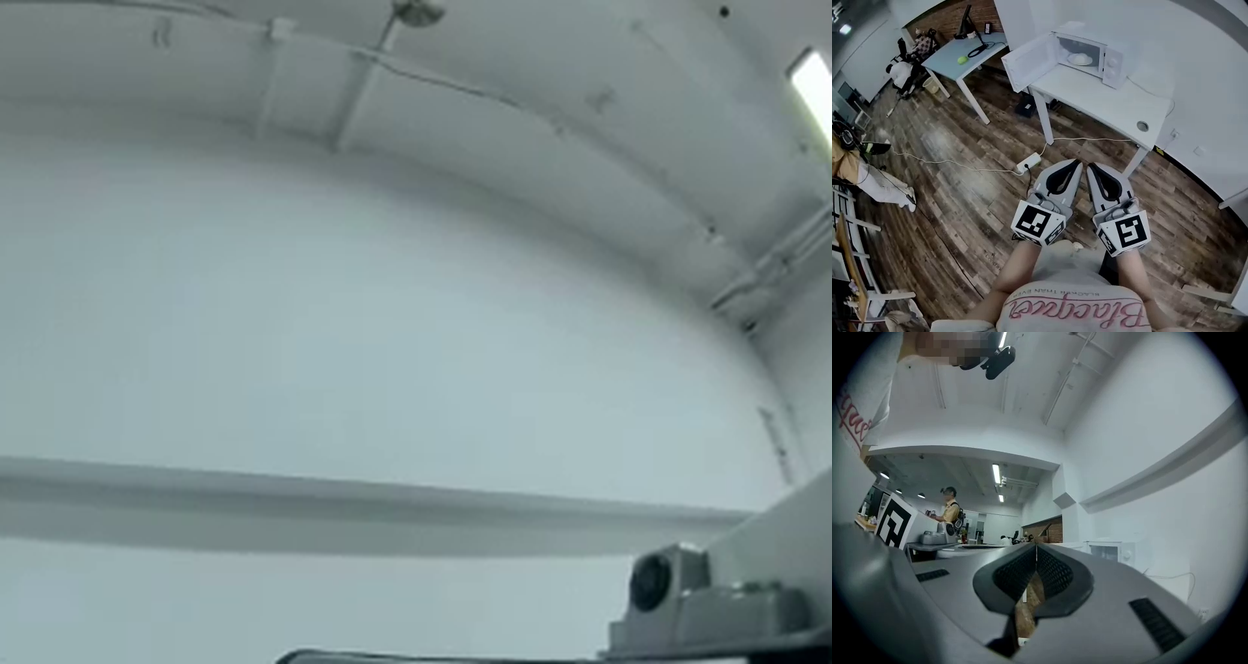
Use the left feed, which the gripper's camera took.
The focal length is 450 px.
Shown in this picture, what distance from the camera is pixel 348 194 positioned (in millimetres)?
1930

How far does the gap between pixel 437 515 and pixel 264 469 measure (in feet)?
2.036

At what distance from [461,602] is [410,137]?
1974 mm

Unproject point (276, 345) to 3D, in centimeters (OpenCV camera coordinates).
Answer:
(-36.5, 2.7, 122.5)

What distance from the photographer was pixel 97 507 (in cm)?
81.9

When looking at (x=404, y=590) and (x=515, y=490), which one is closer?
(x=404, y=590)

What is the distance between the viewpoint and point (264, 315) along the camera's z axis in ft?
4.173

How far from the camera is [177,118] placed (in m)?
1.763

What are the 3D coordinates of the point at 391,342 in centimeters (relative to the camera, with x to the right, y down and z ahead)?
(-7.2, 3.1, 147.9)

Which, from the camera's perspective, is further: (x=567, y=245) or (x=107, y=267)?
(x=567, y=245)

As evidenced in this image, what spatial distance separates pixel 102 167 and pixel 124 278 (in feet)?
1.911

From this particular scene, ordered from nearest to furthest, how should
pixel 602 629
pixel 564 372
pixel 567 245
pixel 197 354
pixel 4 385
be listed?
pixel 4 385 → pixel 197 354 → pixel 602 629 → pixel 564 372 → pixel 567 245

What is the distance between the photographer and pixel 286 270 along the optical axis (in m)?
1.442

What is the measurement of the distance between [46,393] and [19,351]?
0.489 feet

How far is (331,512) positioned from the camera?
3.849 ft

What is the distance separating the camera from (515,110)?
2324 millimetres

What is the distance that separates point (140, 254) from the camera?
46.64 inches

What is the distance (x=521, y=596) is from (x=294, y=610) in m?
0.775

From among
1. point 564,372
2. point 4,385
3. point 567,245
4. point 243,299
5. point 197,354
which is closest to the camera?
point 4,385

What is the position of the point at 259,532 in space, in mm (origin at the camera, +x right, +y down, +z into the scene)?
(-362, 495, 1018)

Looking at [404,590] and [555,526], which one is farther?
[555,526]

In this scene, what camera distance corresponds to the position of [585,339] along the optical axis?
2215mm

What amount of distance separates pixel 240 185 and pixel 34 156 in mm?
755
